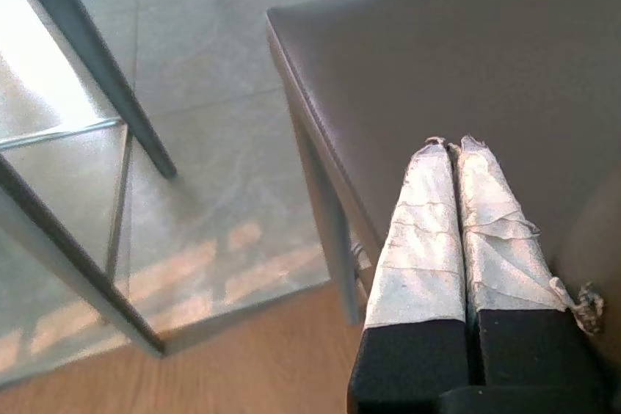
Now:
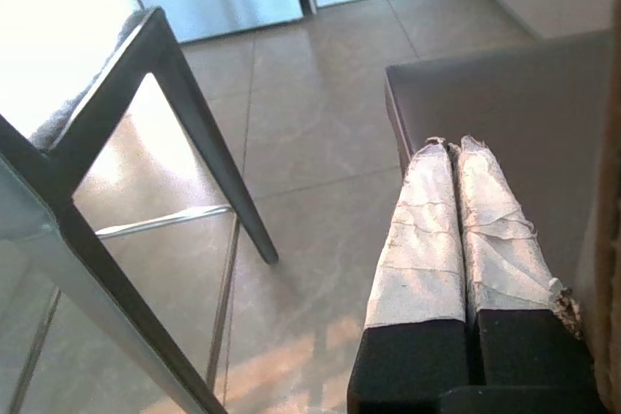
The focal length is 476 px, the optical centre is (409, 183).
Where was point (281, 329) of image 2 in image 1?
[182, 237]
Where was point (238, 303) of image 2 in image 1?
[135, 216]
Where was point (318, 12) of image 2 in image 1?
out of view
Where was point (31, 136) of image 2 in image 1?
out of view
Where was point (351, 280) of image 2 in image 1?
[251, 189]
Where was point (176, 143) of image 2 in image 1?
[54, 62]
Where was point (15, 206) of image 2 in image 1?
out of view
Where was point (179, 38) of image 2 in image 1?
out of view
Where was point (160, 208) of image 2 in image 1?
[41, 129]
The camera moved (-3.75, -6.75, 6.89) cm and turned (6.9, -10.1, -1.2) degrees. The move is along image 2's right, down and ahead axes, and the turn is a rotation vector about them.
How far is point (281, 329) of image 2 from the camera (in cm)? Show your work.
Match in image 1: (182, 237)
Lens distortion: small
With the camera's turn undone = (182, 237) rotated by (-6.9, 10.1, 1.2) degrees = (273, 287)
Parallax in y = 287 − 329 = -42 px
Pixels from centre = 287 − 183 = 104 px
Depth = (focal length × move down − pixels from centre × move ahead) ÷ parallax = (476 × (-6.75) − 104 × 6.89) ÷ (-42) = (-3213 − 716.56) ÷ (-42) = -3929.56 ÷ (-42) = 93.6 cm
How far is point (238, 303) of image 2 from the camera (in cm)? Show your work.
Match in image 1: (135, 216)
Lens distortion: small
With the camera's turn undone = (135, 216) rotated by (-6.9, 10.1, 1.2) degrees = (233, 265)
Parallax in y = 265 − 303 = -38 px
Pixels from centre = 265 − 183 = 82 px
Depth = (focal length × move down − pixels from centre × move ahead) ÷ parallax = (476 × (-6.75) − 82 × 6.89) ÷ (-38) = (-3213 − 564.98) ÷ (-38) = -3777.98 ÷ (-38) = 99.4 cm
